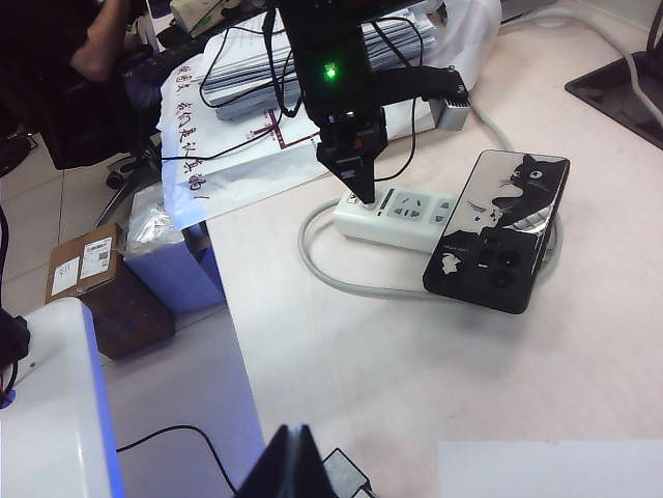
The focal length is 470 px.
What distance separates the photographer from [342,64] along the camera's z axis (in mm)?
353

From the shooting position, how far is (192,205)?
58.8cm

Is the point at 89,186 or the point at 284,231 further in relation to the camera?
the point at 89,186

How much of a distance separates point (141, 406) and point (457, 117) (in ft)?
4.518

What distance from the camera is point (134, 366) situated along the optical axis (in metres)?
1.521

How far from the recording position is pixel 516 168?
1.418 ft

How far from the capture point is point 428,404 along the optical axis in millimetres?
359

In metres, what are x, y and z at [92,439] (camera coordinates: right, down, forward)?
(-0.217, 0.170, 0.420)

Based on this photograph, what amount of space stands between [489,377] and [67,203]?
2526 mm

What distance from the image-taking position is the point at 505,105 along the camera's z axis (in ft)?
1.878

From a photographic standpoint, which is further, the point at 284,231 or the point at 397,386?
the point at 284,231

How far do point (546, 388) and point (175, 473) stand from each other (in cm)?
118.7

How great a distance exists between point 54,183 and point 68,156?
3.507ft

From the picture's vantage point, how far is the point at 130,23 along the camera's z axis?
1360 millimetres

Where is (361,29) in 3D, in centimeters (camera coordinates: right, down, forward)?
(1.7, -16.1, 35.0)

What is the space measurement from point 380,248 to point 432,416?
175mm

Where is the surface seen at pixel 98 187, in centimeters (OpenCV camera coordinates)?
(-121.2, -30.5, 240.4)

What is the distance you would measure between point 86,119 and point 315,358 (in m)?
1.532

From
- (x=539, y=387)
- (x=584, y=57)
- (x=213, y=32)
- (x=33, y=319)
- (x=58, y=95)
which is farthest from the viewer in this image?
(x=58, y=95)

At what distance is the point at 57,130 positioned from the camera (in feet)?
5.168

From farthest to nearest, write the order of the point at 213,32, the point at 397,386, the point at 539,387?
the point at 213,32
the point at 397,386
the point at 539,387

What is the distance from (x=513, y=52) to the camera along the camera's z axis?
643 mm

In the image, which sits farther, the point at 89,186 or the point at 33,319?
the point at 89,186
